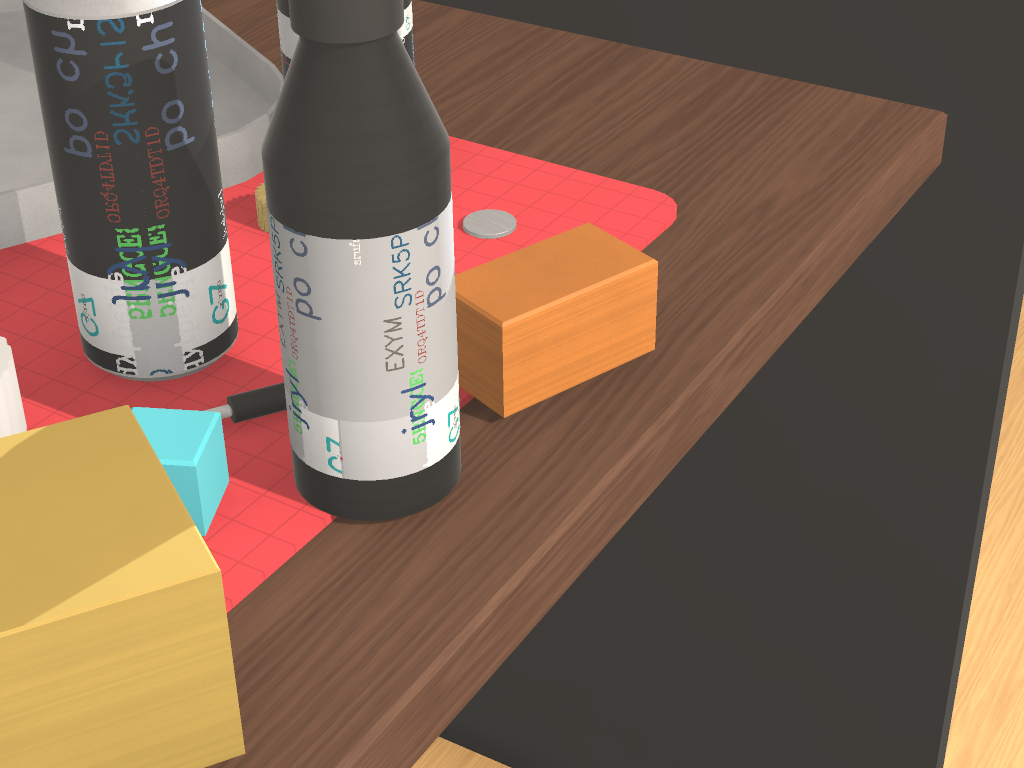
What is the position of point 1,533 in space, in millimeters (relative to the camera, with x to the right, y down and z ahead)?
(-122, 36, 421)

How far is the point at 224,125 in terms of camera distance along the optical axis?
0.749 m

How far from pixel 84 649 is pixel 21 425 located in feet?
0.560

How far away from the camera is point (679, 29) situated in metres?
0.977

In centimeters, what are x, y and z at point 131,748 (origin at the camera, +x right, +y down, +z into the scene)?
(-9.2, 8.8, 42.5)

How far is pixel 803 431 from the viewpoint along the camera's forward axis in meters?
1.068

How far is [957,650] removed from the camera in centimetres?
109.4

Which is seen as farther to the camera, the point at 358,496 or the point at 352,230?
the point at 358,496

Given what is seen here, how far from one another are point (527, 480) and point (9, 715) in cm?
19.1

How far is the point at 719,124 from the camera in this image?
2.485 ft

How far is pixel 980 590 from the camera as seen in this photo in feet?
5.078

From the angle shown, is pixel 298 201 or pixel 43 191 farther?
pixel 43 191

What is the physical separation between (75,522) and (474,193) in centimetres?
31.0

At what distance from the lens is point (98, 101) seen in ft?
1.732

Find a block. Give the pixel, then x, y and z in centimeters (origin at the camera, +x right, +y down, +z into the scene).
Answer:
(553, 317), at (1.3, -2.1, 56.0)

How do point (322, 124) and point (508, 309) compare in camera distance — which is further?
point (508, 309)

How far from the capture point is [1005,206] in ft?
3.039

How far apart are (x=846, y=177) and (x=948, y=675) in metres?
0.490
